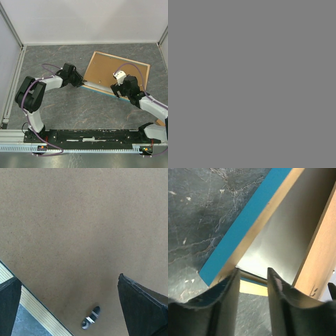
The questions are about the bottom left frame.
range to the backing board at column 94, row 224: 20.4 cm
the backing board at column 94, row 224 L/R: right
